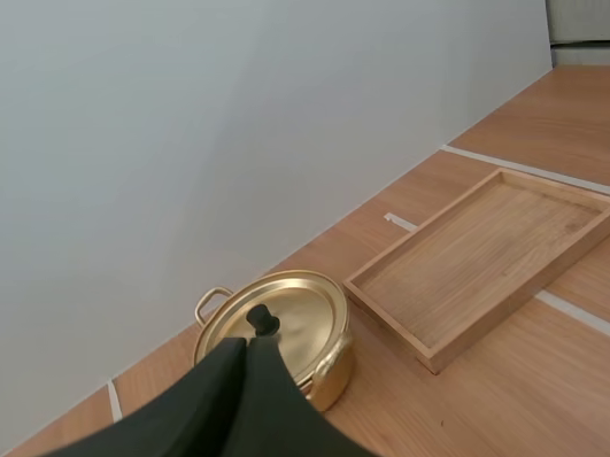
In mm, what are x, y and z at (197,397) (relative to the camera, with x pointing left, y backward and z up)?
(20, -80, -31)

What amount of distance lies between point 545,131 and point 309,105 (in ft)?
1.121

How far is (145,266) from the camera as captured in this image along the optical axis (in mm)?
576

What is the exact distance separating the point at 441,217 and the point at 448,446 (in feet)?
0.932

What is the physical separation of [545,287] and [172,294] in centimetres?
45.0

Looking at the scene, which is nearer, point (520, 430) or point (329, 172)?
point (520, 430)

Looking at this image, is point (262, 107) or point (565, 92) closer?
point (262, 107)

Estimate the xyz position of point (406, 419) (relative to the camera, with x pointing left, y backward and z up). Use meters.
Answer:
(-0.089, -0.390, -0.170)

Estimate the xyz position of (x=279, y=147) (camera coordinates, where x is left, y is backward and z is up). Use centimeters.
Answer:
(3.4, -60.5, 10.8)

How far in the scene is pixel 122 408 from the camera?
55.1cm

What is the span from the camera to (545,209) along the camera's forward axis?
513mm

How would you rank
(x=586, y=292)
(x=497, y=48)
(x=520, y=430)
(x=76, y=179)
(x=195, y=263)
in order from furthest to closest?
(x=497, y=48)
(x=195, y=263)
(x=76, y=179)
(x=586, y=292)
(x=520, y=430)

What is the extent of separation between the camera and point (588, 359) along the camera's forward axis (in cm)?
36.6

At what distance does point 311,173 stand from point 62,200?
321 millimetres

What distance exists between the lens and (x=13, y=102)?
451mm

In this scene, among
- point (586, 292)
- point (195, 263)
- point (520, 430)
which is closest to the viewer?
point (520, 430)

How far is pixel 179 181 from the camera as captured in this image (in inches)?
21.99

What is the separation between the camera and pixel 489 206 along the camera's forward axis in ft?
1.823

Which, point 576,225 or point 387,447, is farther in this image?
point 576,225

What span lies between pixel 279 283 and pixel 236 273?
156mm

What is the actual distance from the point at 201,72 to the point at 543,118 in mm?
499

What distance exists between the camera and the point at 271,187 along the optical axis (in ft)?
2.034

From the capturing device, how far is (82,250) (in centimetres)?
53.3
